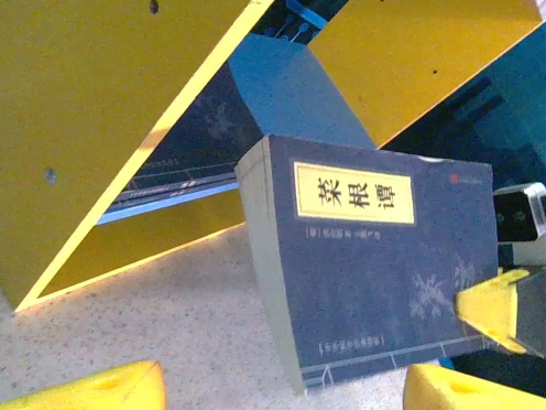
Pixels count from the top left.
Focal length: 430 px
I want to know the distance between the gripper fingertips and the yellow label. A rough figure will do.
16 centimetres
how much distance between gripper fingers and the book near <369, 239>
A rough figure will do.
17 centimetres
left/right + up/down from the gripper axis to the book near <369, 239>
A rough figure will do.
right: 5 centimetres; down: 5 centimetres
